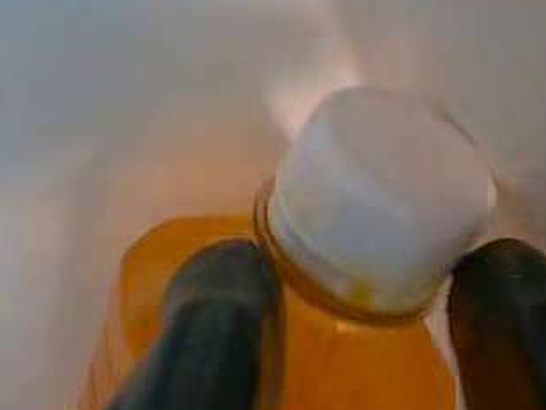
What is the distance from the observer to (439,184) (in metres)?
0.087

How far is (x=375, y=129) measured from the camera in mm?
89

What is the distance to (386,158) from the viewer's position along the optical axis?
8.7 centimetres

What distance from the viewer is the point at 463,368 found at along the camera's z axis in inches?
3.39

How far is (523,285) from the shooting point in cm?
7.7

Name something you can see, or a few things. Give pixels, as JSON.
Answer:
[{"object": "orange bottle", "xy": [338, 396]}]

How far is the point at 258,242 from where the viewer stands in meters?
0.093
